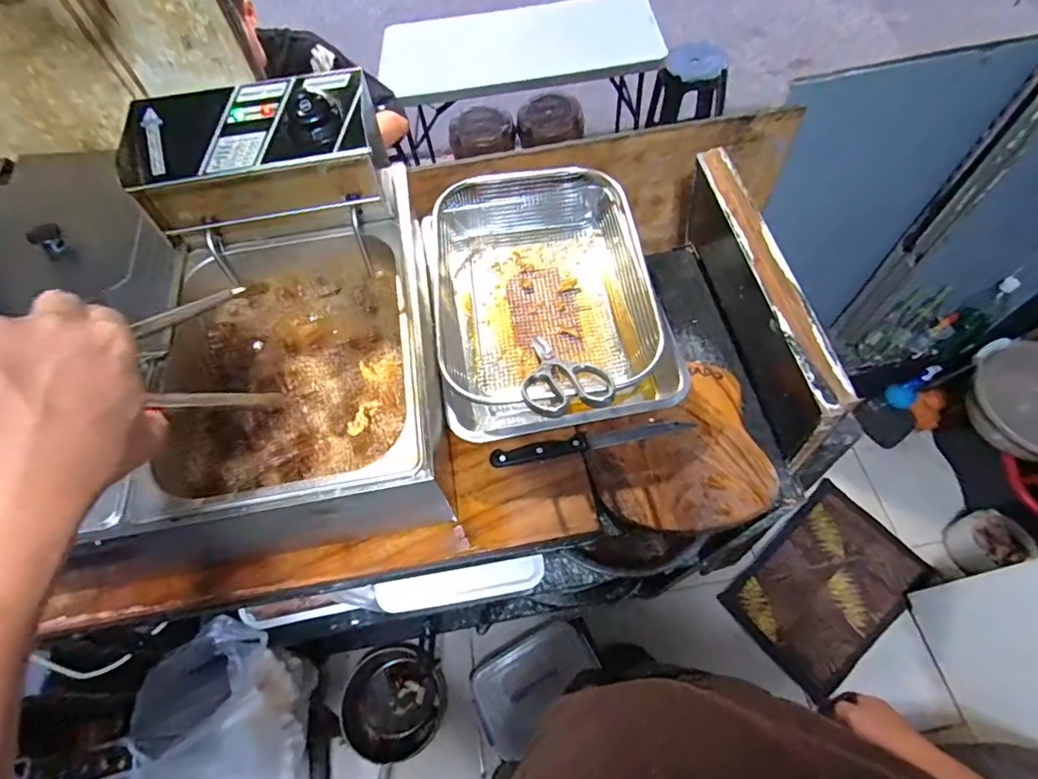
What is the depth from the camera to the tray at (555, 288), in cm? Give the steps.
Opposite edges: (519, 171), (567, 427)
True size parallel to the image plane ≈ 34.6 cm
Apparent size = √((567 − 519)² + (427 − 171)²) = 260 px
Focal length ≈ 520 px
Depth = focal length × true size ÷ apparent size = 520 × 34.6 ÷ 260 = 69.2 cm
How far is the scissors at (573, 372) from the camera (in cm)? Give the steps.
Opposite edges: (532, 346), (615, 391)
True size parallel to the image plane ≈ 11.2 cm
Apparent size = √((615 − 532)² + (391 − 346)²) = 94 px
Depth = focal length × true size ÷ apparent size = 520 × 11.2 ÷ 94 = 62.0 cm
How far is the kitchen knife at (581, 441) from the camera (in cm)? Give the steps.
Opposite edges: (489, 461), (685, 421)
True size parallel to the image plane ≈ 24.3 cm
Apparent size = √((685 − 489)² + (461 − 421)²) = 200 px
Depth = focal length × true size ÷ apparent size = 520 × 24.3 ÷ 200 = 63.2 cm
